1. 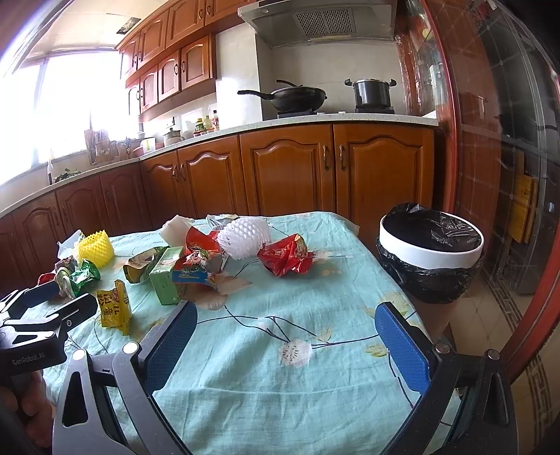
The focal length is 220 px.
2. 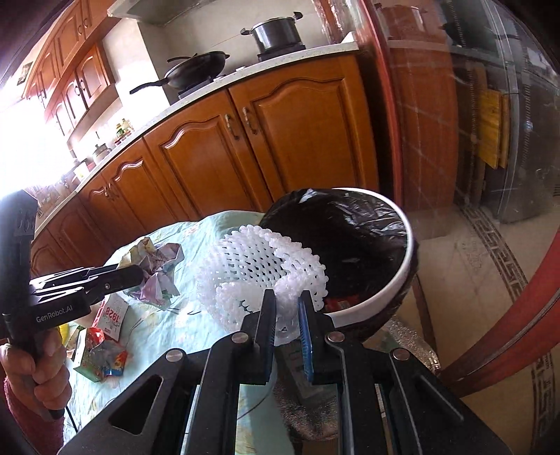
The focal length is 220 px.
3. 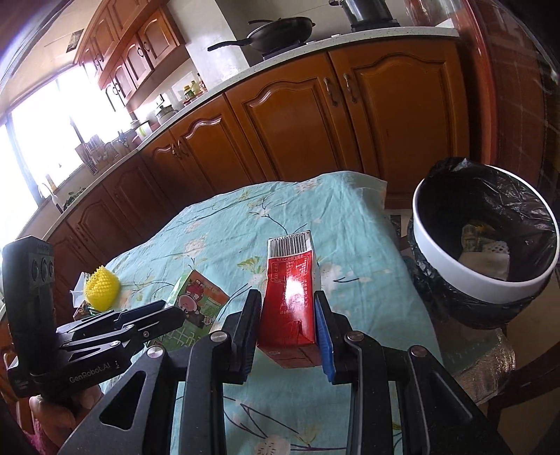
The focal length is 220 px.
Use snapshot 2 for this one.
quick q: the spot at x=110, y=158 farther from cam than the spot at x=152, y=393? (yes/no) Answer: yes
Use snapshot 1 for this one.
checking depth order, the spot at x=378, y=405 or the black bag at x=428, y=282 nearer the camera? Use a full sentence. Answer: Depth-wise, of the spot at x=378, y=405 and the black bag at x=428, y=282, the nearer is the spot at x=378, y=405.
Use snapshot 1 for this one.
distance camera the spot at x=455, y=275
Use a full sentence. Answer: The camera is separated from the spot at x=455, y=275 by 22.9 cm.
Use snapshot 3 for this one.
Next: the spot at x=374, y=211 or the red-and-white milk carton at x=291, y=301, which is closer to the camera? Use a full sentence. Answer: Weighing the spot at x=374, y=211 against the red-and-white milk carton at x=291, y=301 for camera distance, the nearer is the red-and-white milk carton at x=291, y=301.
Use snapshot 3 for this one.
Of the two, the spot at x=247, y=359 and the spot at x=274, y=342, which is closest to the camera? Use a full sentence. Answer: Of the spot at x=247, y=359 and the spot at x=274, y=342, nearest the camera position is the spot at x=247, y=359.
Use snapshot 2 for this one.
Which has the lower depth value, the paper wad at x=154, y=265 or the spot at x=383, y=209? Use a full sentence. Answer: Out of the paper wad at x=154, y=265 and the spot at x=383, y=209, closest to the camera is the paper wad at x=154, y=265.
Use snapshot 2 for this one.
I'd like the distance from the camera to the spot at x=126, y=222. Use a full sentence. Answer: Along the camera's viewing axis, the spot at x=126, y=222 is 108.9 cm out.
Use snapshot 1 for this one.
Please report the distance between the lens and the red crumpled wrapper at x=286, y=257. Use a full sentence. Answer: From the lens, the red crumpled wrapper at x=286, y=257 is about 27.0 cm away.
